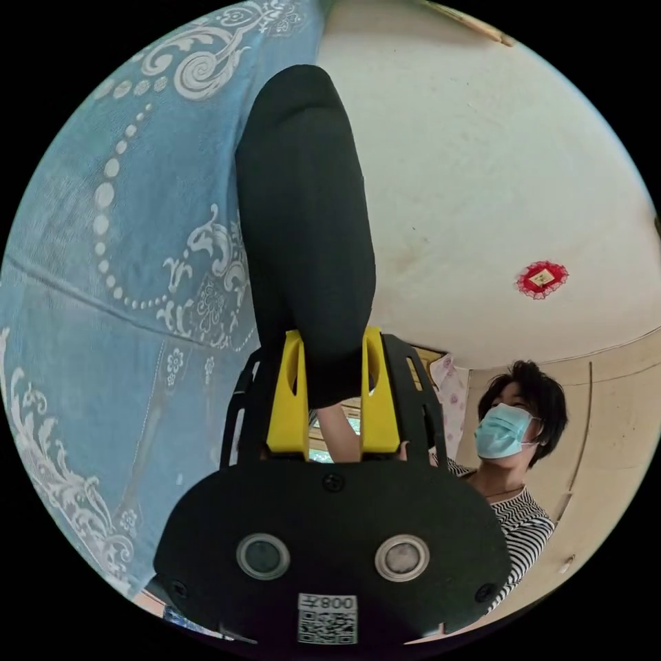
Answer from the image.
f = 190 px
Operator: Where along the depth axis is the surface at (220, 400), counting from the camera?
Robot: I'd estimate 34.4 centimeters.
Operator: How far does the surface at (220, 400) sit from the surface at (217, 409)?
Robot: About 2.0 centimeters apart.
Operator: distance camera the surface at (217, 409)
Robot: Depth: 33.6 centimeters.
